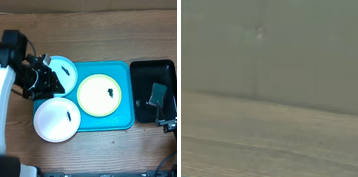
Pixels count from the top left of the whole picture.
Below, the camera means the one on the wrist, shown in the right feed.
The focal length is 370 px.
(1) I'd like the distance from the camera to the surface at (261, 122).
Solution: About 57.9 cm.
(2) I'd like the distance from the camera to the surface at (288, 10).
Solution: About 59.0 cm.
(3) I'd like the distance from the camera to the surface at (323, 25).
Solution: About 58.5 cm.
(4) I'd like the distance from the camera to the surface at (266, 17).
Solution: About 60.4 cm.
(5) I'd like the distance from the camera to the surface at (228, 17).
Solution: About 61.9 cm.
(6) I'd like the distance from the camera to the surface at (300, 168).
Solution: About 46.4 cm.
